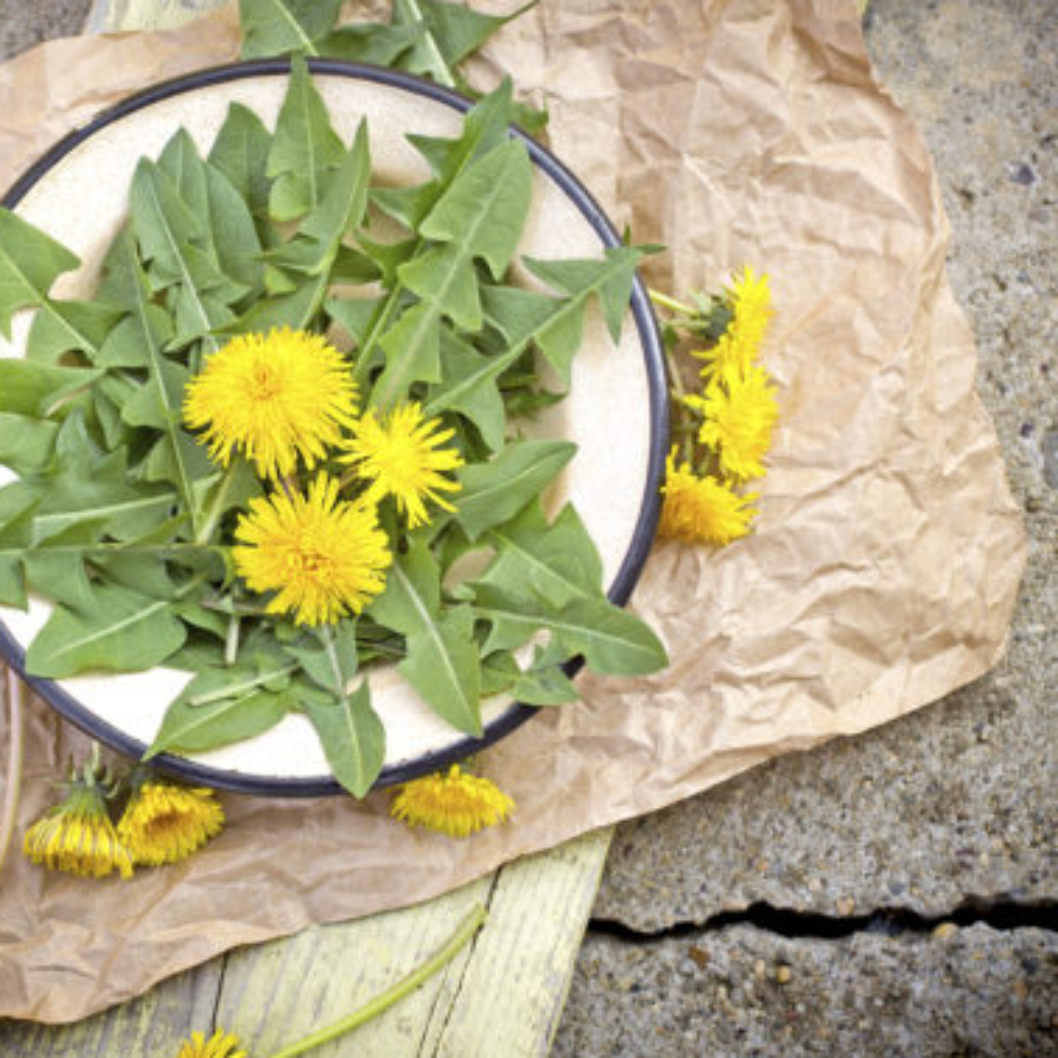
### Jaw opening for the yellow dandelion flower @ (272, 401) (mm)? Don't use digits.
forty-two millimetres

